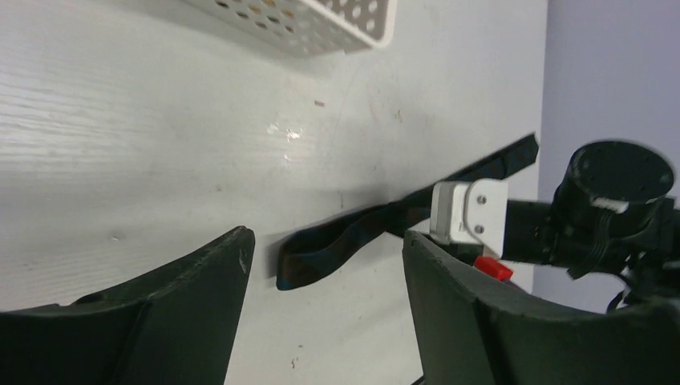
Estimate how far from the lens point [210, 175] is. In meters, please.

Point [210, 175] sits about 0.250 m away.

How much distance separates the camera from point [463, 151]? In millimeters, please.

I'd estimate 535 mm.

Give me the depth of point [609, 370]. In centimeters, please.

Its depth is about 4.0 cm.

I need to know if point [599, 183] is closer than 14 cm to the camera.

no

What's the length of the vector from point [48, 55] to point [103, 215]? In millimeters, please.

About 90 mm apart.

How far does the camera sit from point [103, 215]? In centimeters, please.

It's 20.4 cm away.

